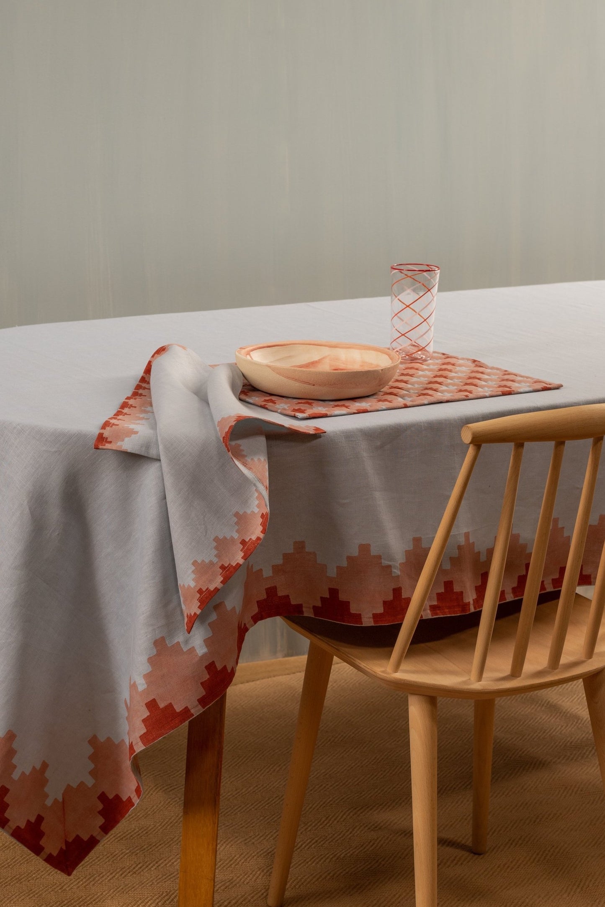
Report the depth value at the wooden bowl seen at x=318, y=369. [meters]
Approx. 2.261 meters.
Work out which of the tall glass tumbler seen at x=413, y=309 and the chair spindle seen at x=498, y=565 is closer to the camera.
The chair spindle.
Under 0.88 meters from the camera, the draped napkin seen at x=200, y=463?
No.
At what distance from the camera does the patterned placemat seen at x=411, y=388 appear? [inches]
Approx. 89.7 inches.
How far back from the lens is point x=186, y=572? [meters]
Approx. 1.974 meters.
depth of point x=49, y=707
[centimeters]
Approx. 207.0 centimeters.
